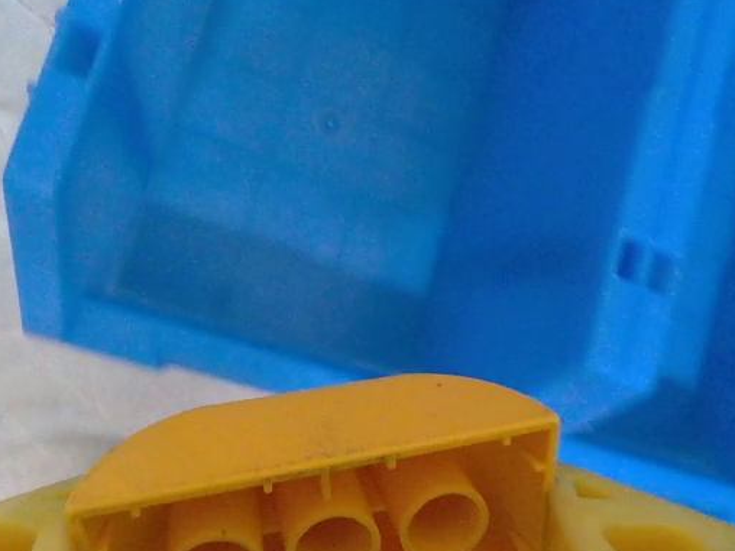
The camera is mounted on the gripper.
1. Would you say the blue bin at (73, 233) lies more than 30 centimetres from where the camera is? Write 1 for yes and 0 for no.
0
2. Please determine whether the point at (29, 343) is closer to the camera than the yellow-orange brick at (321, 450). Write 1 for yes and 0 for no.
0
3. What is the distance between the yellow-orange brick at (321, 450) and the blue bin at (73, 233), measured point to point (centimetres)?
The direct distance between the yellow-orange brick at (321, 450) and the blue bin at (73, 233) works out to 10.1 centimetres.
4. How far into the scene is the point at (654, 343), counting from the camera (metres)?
The z-distance from the camera to the point at (654, 343) is 0.156 metres.
